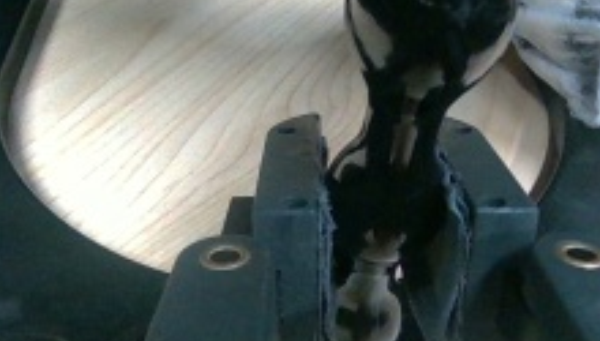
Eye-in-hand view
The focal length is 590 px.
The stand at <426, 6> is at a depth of 6.9 cm.
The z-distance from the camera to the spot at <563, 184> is 17.9 cm.
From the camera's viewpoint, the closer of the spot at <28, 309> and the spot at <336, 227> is the spot at <336, 227>.
